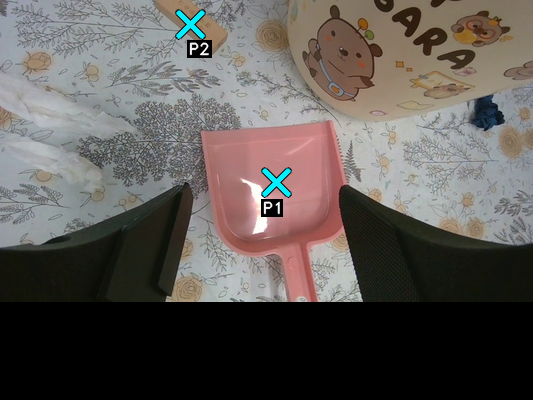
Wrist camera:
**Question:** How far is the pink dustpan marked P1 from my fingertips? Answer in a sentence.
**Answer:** The gap between the jaw tips and the pink dustpan marked P1 is about 5.5 in.

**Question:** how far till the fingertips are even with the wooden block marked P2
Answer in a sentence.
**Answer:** Depth-wise, along the approach, the wooden block marked P2 lies in front of the fingers by 7.8 in.

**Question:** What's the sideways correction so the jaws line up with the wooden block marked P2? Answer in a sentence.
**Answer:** Lining my fingers up with the wooden block marked P2 takes a sideways move of 3.0 in to the left.

